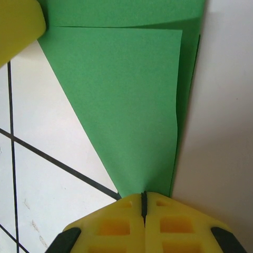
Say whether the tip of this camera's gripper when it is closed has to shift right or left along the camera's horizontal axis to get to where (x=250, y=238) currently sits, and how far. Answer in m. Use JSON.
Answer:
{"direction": "right", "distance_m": 0.036}

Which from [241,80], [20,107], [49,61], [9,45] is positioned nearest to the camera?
[241,80]

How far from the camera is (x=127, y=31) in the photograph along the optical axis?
82 millimetres

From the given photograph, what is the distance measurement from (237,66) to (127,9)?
0.05 m

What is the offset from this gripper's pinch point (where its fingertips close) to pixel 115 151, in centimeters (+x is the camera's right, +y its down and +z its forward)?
(-1.4, -2.4, 0.6)

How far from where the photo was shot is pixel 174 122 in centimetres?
7.8

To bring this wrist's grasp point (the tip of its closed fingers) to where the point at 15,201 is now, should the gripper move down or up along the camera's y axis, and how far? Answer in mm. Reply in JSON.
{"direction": "down", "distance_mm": 26}

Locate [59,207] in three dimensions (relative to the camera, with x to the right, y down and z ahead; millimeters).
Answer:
(-43, 53, 138)

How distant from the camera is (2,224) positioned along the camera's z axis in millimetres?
200

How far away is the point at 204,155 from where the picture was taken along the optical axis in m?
0.07

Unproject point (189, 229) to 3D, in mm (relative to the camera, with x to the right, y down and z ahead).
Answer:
(21, 35, 68)

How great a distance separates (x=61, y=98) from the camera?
11.6cm

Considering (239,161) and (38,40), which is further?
(38,40)

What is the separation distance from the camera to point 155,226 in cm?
6.3

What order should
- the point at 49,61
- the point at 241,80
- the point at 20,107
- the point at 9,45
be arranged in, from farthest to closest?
1. the point at 20,107
2. the point at 49,61
3. the point at 9,45
4. the point at 241,80

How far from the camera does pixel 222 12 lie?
63 mm

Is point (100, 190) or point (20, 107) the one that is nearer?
point (100, 190)

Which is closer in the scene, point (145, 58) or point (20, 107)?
point (145, 58)

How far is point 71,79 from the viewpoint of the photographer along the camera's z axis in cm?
10.6

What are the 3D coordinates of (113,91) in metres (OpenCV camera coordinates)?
(-0.005, -0.015, 0.091)

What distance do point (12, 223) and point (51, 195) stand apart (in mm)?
78

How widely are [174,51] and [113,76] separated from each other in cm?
2.9

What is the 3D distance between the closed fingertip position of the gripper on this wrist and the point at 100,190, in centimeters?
3.0

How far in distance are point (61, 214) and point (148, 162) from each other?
0.274ft

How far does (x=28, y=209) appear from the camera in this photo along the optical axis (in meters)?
0.16

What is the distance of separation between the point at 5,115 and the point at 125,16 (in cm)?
12.0

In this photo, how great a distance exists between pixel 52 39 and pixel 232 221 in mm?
115
